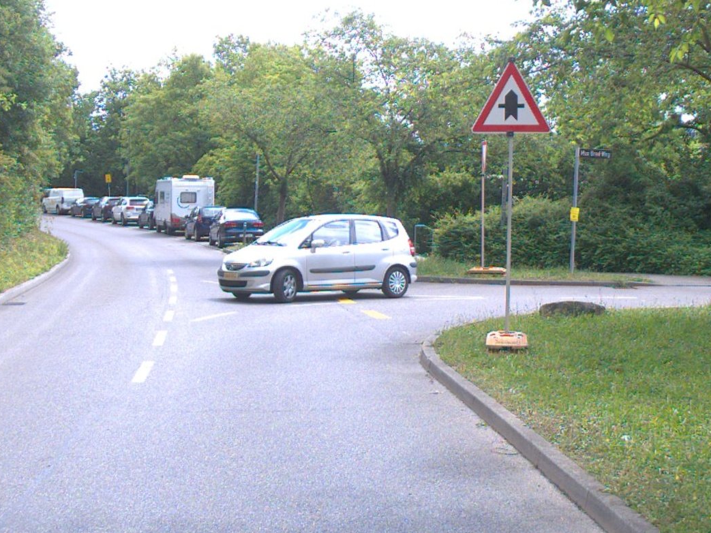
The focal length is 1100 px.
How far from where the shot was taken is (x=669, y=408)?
26.9 ft

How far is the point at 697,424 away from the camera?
7566mm

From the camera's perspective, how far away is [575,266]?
25.3 m

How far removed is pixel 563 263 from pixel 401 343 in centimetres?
1662

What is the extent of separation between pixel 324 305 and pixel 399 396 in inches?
371

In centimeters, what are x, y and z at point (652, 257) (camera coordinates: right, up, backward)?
(734, 22, -2737)

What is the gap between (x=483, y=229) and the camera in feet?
101

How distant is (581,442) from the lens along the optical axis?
23.4ft

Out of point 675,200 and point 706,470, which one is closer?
point 706,470

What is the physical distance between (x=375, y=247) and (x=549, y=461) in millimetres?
13795

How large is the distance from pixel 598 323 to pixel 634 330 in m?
0.44

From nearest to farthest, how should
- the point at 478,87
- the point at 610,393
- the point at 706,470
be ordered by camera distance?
the point at 706,470
the point at 610,393
the point at 478,87

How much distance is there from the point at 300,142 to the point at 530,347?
17.3 metres

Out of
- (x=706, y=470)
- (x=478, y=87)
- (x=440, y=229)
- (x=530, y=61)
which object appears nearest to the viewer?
(x=706, y=470)

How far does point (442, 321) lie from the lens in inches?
631

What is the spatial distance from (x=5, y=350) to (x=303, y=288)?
782cm

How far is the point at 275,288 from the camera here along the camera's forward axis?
19.3m

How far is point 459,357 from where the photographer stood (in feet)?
35.4

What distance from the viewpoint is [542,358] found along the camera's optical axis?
10.7 meters

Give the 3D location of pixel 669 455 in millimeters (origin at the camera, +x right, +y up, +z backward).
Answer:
(1824, -1043, -6483)

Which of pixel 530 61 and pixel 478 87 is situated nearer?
pixel 530 61

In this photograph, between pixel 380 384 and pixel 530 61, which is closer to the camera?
pixel 380 384

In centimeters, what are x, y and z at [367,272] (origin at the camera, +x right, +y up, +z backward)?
(23, -11, -2026)
